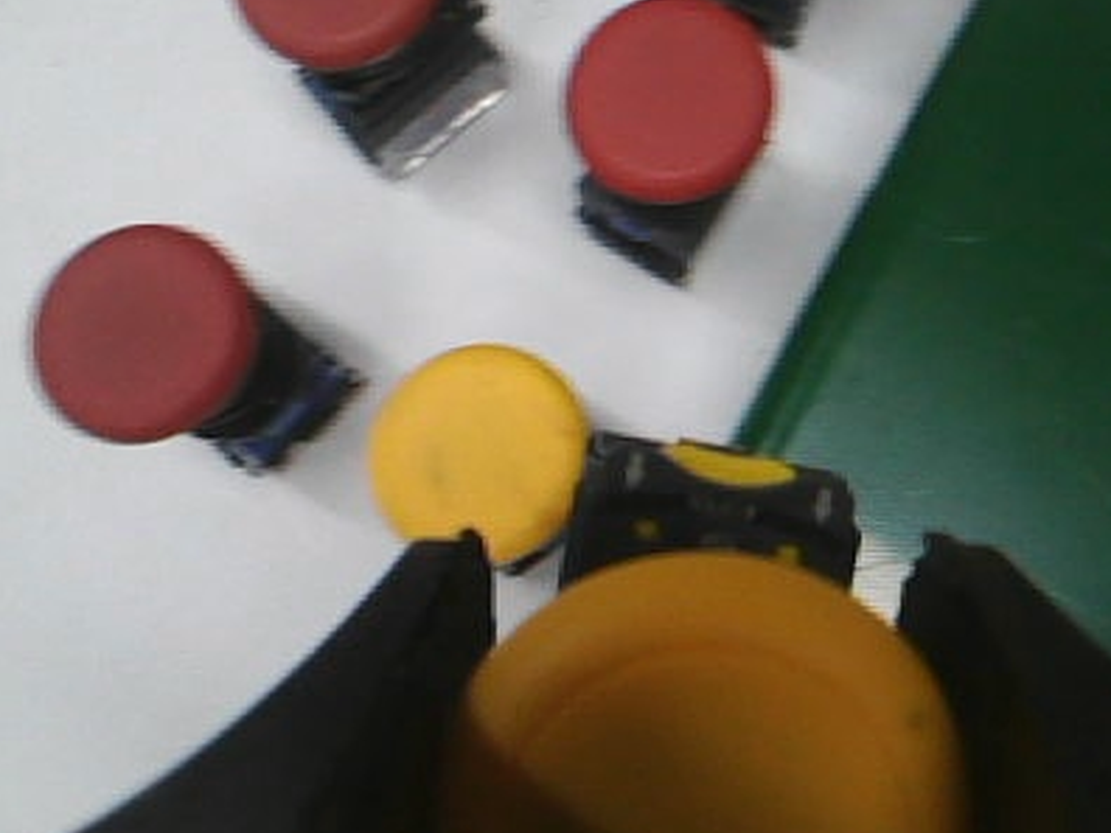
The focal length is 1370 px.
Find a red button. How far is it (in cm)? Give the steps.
Position in the image: (674, 88)
Edges: (568, 99), (772, 99)
Size in the image = 772 - 568 = 204 px
True size ≈ 3.6 cm
Depth = focal length * true size / size in the image = 1370 * 3.6 / 204 = 24.2 cm
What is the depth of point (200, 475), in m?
0.309
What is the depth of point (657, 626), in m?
0.099
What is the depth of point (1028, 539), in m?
0.236
